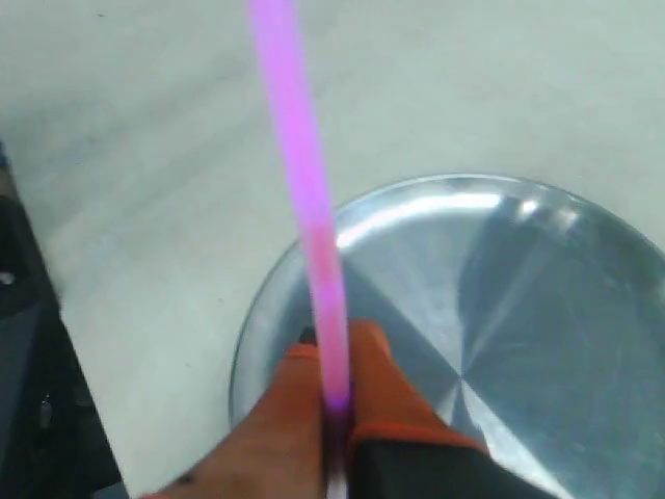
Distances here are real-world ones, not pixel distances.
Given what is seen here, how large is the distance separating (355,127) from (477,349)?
19.2 cm

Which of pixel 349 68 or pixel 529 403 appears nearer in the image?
pixel 529 403

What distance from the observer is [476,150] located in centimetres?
36.8

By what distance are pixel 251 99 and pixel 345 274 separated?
0.635 feet

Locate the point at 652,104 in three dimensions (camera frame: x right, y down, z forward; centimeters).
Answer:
(22.5, -8.7, 36.3)

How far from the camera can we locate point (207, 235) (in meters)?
0.372

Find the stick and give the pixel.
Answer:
(308, 199)

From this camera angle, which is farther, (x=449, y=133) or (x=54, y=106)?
(x=54, y=106)

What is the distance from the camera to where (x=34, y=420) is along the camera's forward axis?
33.5cm

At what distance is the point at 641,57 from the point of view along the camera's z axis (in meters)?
0.385

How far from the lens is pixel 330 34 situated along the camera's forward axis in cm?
45.6

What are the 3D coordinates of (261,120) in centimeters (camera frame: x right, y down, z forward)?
(-5.7, -8.9, 41.9)

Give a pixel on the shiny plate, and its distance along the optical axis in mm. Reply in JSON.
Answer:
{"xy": [521, 291], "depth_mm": 306}

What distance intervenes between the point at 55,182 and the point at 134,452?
0.236m

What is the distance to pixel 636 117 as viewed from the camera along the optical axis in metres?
0.359

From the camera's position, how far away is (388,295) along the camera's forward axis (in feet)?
1.020

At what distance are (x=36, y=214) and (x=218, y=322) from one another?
192 mm

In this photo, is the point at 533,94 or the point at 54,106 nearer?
the point at 533,94

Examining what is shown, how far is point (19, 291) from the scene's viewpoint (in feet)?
1.180
